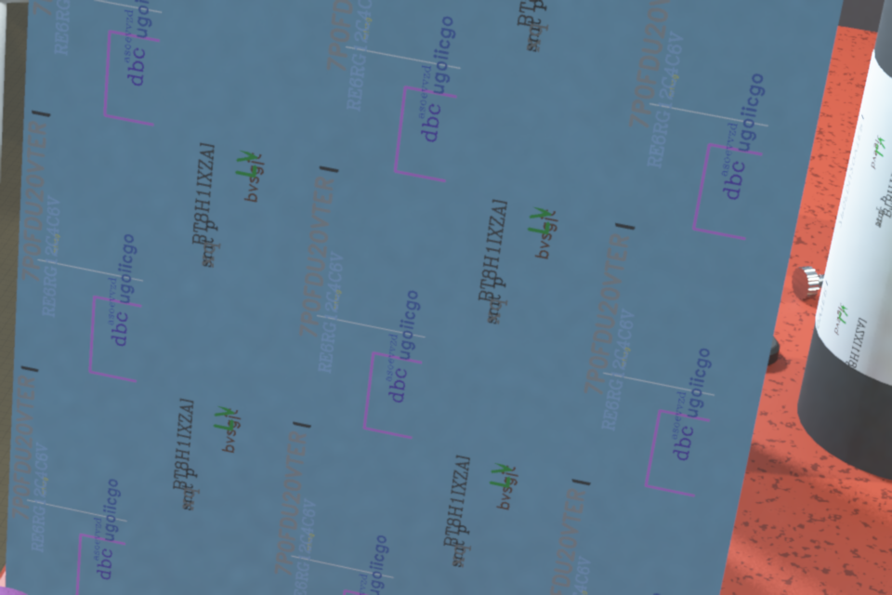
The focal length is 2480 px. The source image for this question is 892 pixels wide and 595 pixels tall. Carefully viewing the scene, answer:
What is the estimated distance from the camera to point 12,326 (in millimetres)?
2432

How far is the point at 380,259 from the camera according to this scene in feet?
2.05

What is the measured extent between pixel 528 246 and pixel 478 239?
0.01 metres

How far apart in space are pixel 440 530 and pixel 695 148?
13.1 cm

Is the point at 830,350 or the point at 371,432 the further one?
the point at 830,350

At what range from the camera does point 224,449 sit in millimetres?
661

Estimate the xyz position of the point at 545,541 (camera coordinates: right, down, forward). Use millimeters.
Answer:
(26, 64, 654)

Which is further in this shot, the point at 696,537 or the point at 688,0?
the point at 696,537

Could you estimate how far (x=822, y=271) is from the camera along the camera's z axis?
3.636 feet

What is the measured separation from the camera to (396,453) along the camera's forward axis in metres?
0.65

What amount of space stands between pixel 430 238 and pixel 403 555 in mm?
95

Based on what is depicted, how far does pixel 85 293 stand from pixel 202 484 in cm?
6.2

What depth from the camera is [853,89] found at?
4.258 ft

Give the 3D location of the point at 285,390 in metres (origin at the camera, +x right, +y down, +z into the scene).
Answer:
(-0.042, 0.024, 0.649)

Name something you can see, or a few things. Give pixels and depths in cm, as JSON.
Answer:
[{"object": "bolt", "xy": [806, 283], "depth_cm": 107.5}]

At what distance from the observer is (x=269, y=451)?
65.8 cm

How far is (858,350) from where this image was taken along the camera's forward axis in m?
0.95
